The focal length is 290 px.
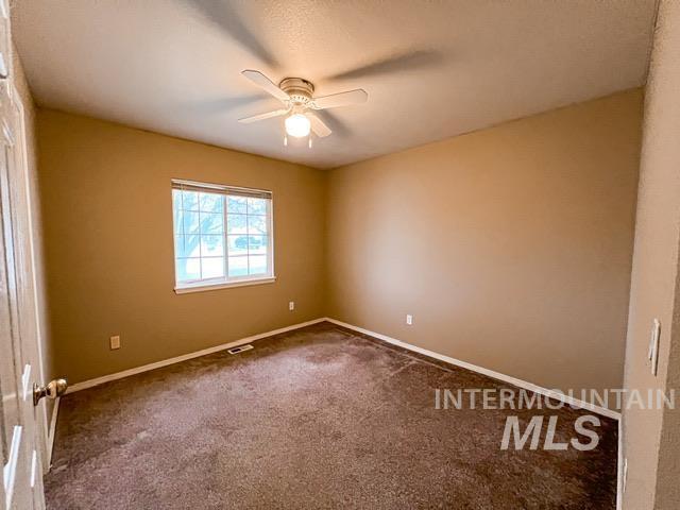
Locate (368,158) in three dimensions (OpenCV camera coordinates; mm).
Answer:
(366, -1249, 3762)

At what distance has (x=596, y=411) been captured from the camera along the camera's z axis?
86.4 inches

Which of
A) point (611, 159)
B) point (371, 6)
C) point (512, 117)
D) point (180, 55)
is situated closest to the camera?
point (371, 6)

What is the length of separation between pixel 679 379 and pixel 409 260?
2.87m

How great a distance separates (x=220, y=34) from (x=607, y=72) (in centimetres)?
229

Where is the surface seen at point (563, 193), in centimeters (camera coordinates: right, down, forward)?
(178, -49, 230)

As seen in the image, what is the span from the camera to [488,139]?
8.91 ft

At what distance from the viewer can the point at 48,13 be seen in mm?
1344

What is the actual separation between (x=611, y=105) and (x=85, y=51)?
11.1 ft

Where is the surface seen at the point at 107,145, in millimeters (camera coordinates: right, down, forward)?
(-2084, -987, 2600)

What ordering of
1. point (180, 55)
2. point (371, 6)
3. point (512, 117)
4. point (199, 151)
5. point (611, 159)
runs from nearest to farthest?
point (371, 6), point (180, 55), point (611, 159), point (512, 117), point (199, 151)

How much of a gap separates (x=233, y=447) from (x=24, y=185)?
1897mm

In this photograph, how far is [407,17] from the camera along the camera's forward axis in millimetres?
1384

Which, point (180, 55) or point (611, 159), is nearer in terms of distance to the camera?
point (180, 55)

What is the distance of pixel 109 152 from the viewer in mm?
2615

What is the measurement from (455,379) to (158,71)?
3328mm

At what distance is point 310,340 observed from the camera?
145 inches

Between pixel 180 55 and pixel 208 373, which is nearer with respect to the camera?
pixel 180 55

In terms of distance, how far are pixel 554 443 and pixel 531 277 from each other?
1.23 m

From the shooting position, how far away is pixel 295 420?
211cm

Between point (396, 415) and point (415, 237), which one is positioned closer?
point (396, 415)

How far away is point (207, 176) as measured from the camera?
10.6ft

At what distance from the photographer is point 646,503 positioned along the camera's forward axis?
0.69m
